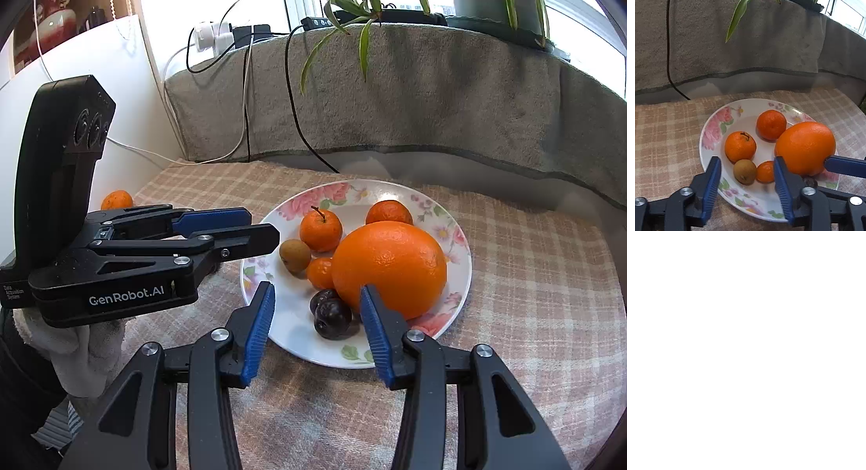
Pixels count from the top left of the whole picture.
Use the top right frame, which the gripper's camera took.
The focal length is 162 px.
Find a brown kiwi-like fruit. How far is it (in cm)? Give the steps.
Position in the image: (744, 171)
Opposite edges: (732, 170), (756, 173)
Size in the image = √((756 − 732)² + (173 − 170)²) = 24 px
Real size ≈ 2.5 cm
Distance from the camera = focal length × real size ÷ size in the image = 162 × 2.5 ÷ 24 = 16.9 cm
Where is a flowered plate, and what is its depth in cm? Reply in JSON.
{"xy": [712, 128], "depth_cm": 19.1}
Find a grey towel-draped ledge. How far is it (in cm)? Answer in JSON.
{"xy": [697, 36], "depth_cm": 22.1}
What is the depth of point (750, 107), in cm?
23.9
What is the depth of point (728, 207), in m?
0.152
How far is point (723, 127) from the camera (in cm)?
20.4
